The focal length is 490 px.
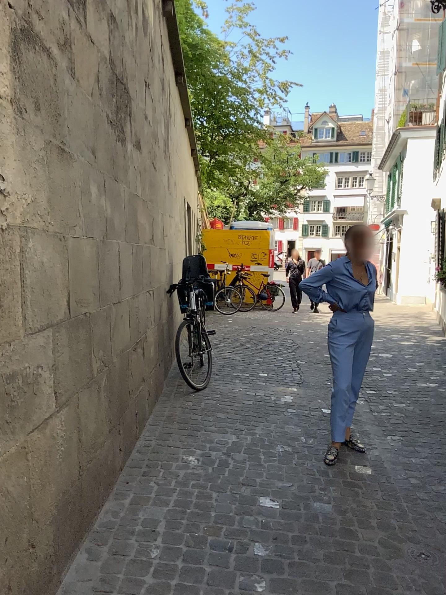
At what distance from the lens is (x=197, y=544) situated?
7.34 ft

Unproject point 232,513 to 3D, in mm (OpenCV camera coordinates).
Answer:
(42, 1104, 2508)

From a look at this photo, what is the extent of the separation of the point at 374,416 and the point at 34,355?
3356 millimetres

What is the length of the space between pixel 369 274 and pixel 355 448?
1227 mm

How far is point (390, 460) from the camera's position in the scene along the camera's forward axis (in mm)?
3342

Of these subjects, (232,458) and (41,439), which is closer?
(41,439)

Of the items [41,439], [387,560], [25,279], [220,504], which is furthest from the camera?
[220,504]

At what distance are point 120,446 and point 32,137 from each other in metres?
1.94

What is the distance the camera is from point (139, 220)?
3.64 m

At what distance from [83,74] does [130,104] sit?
1.06 meters

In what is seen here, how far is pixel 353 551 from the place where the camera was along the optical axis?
2.25m

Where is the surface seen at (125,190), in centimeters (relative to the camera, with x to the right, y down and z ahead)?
(-63, -67, 316)

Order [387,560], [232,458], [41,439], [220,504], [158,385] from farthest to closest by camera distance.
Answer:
1. [158,385]
2. [232,458]
3. [220,504]
4. [387,560]
5. [41,439]

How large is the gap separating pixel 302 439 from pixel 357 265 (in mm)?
1320

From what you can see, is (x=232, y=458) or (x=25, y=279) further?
(x=232, y=458)

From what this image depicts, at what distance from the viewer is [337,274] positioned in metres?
3.39

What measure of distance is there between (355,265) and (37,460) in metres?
2.44

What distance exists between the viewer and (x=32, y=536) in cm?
168

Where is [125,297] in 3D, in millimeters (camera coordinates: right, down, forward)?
(-619, 11, 3109)

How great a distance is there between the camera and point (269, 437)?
361 centimetres

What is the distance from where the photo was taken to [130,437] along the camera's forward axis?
10.6ft

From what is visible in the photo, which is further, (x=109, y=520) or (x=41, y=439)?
(x=109, y=520)

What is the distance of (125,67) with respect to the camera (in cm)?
323
